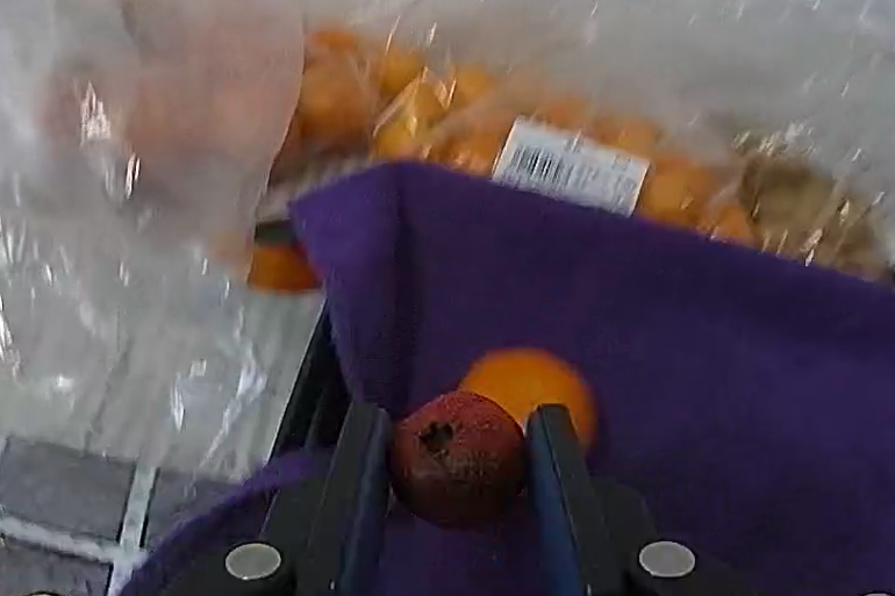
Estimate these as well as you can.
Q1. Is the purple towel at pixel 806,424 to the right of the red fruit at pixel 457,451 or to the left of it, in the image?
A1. right

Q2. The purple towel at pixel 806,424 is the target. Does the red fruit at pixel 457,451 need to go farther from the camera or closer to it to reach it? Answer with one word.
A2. farther

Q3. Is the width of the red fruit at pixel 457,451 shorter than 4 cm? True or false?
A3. true

